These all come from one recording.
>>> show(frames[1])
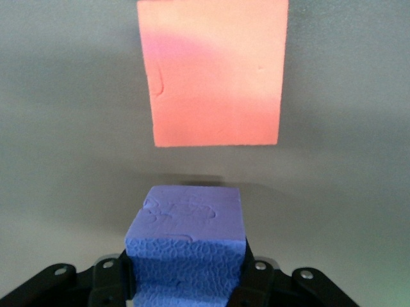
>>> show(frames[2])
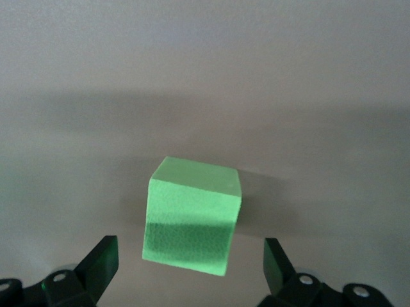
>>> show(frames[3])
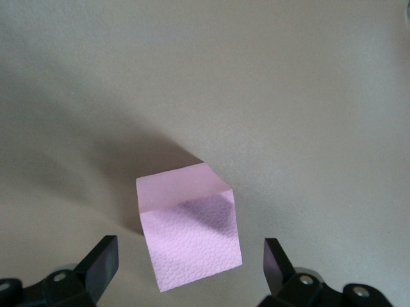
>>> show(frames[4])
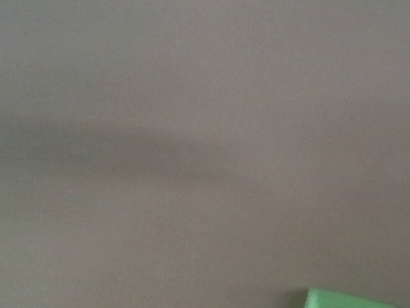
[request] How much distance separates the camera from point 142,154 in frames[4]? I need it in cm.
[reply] 37.3 centimetres.
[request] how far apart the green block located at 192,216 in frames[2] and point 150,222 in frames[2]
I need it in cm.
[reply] 2.8 centimetres.
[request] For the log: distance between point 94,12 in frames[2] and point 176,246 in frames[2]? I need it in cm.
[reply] 16.9 centimetres.
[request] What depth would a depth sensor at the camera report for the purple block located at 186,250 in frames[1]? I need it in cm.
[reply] 11.8 centimetres.
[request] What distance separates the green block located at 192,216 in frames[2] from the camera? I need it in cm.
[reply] 15.4 centimetres.
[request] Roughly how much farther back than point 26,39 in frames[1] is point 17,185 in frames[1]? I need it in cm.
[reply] 4.8 centimetres.
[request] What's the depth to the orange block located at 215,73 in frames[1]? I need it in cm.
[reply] 10.4 centimetres.
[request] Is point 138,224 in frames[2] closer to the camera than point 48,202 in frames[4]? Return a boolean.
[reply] True
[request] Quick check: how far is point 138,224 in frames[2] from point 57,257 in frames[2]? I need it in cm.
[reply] 11.5 centimetres.
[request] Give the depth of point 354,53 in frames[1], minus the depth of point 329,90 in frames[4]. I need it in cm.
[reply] -18.6 centimetres.
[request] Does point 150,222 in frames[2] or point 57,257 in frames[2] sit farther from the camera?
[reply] Point 57,257 in frames[2].
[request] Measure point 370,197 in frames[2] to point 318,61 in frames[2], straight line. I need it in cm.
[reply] 12.4 centimetres.
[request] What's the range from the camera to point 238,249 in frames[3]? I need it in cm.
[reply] 17.1 centimetres.
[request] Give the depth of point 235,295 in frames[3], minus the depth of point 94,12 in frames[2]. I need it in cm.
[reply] 9.1 centimetres.
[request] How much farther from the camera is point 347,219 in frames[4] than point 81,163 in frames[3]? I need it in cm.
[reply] 18.2 centimetres.
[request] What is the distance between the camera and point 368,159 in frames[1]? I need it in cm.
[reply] 17.8 centimetres.
